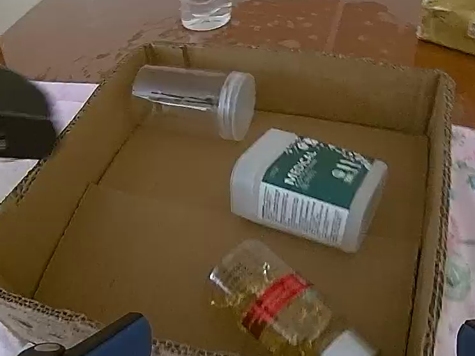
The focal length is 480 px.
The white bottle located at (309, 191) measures 85 millimeters across.
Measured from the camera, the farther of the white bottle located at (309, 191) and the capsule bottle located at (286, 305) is the white bottle.
